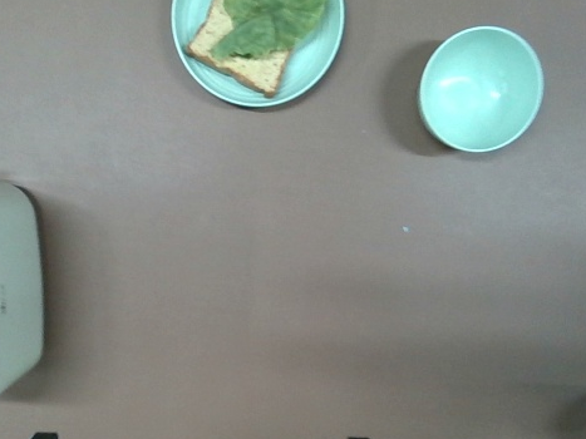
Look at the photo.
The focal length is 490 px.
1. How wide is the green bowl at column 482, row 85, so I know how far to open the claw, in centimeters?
13.6 centimeters.
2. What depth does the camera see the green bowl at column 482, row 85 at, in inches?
22.7 inches.
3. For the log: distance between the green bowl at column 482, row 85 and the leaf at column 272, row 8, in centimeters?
26.5 centimeters.
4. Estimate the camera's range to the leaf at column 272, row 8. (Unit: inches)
21.6 inches.
